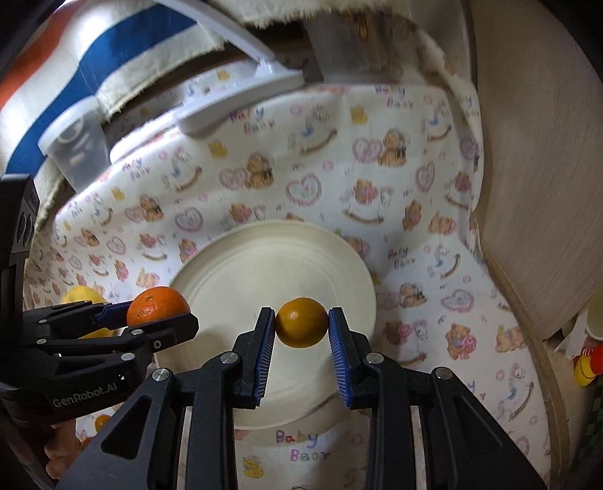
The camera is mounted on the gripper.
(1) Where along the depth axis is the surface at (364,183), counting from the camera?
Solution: 0.209 metres
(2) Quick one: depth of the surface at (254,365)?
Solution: 0.074 metres
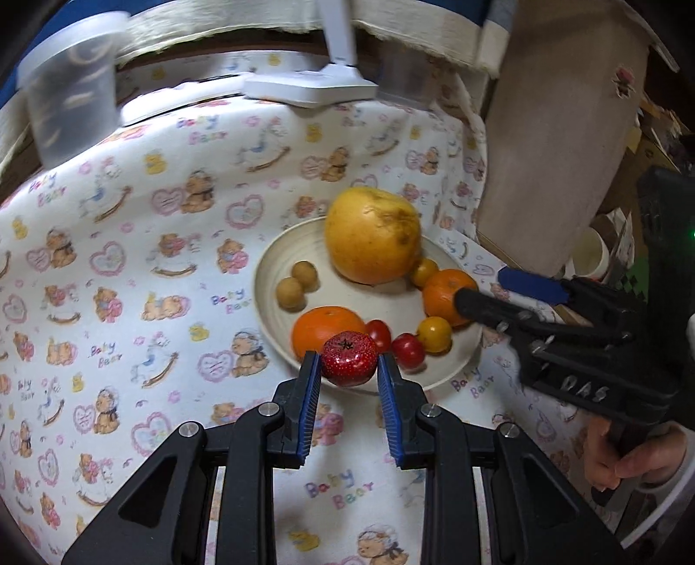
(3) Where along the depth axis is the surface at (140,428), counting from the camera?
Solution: 0.124 metres
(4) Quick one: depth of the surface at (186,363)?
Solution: 0.167 metres
